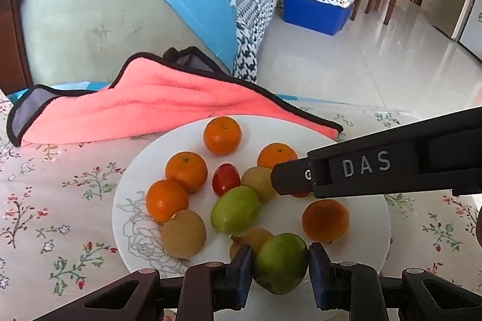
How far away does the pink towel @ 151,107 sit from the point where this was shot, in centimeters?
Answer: Its depth is about 28.0 cm.
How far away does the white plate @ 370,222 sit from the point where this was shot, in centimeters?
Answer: Its depth is about 22.6 cm.
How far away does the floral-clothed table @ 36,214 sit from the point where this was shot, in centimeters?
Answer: Its depth is about 18.7 cm.
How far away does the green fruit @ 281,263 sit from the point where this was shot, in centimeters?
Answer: Its depth is about 13.6 cm.
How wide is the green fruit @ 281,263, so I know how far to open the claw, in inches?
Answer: About 1.0 in, judging by the image.
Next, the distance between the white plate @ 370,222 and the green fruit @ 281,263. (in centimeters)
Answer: About 11.2 cm apart.
